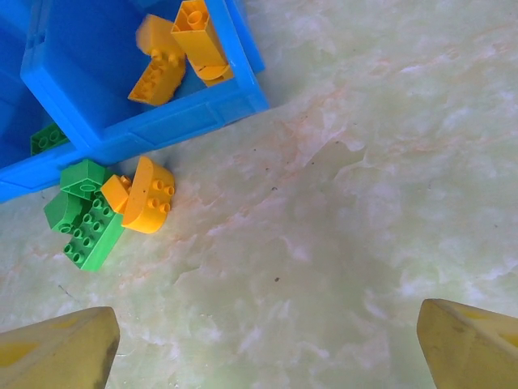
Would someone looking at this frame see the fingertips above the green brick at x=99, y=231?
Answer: Nope
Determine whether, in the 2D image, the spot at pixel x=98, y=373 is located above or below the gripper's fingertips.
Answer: Below
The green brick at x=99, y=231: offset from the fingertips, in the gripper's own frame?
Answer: Left: 14.6 centimeters / down: 7.5 centimeters / forward: 17.2 centimeters
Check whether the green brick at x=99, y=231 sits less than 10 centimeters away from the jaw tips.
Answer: Nope
